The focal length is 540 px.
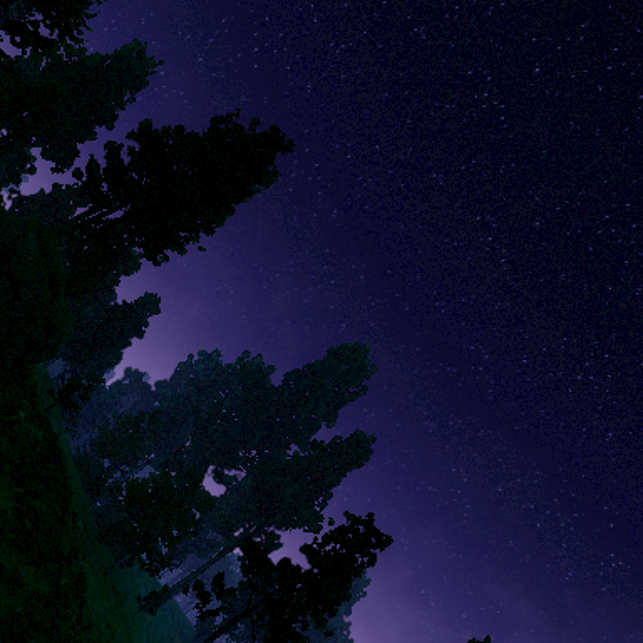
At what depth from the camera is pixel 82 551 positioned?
16.2 meters

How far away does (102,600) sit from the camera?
132ft

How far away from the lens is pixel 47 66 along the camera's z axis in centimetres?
6890

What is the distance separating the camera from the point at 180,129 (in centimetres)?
6125

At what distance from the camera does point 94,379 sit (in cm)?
2815
